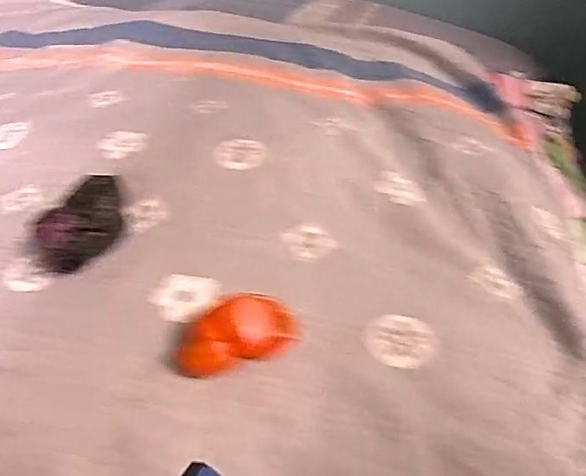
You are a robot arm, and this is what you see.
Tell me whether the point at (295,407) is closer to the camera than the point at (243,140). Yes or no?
yes
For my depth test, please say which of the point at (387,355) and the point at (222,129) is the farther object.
the point at (222,129)
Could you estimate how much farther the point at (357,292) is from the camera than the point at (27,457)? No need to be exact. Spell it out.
fourteen centimetres
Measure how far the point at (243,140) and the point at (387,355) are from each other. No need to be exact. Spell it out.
twenty-nine centimetres
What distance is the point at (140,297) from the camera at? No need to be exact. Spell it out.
thirty-eight centimetres
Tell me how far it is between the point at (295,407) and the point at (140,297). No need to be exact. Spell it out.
fourteen centimetres
